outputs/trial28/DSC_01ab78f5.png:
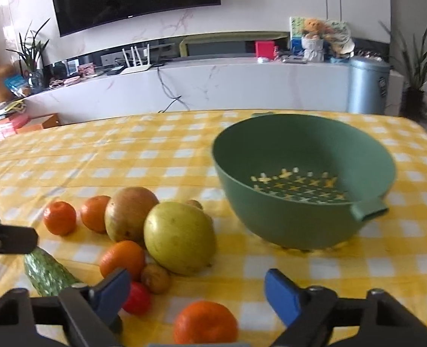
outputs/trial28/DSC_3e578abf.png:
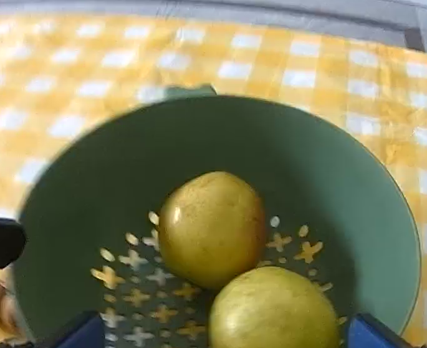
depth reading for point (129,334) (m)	0.260
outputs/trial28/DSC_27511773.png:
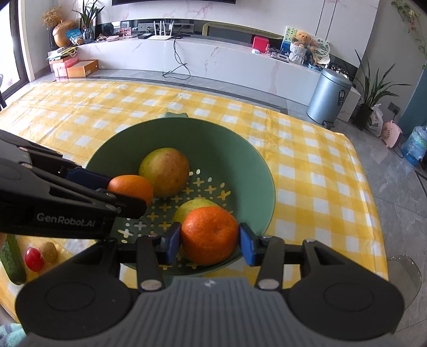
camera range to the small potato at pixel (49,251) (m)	0.172
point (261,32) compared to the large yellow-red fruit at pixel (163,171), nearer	large yellow-red fruit at pixel (163,171)
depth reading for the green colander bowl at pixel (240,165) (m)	0.249
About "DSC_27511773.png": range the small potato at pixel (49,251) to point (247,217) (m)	0.245
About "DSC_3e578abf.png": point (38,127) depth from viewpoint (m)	0.399
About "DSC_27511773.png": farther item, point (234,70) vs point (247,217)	point (234,70)
